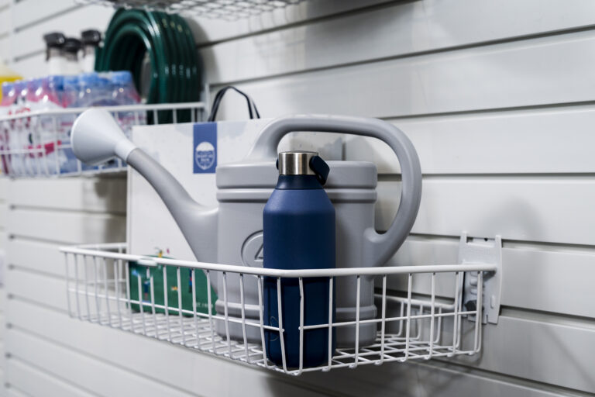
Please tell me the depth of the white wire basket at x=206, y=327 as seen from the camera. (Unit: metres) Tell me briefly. Looks like 1.33 m.
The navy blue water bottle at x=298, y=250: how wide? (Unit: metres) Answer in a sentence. I'd put it at 0.08 m.
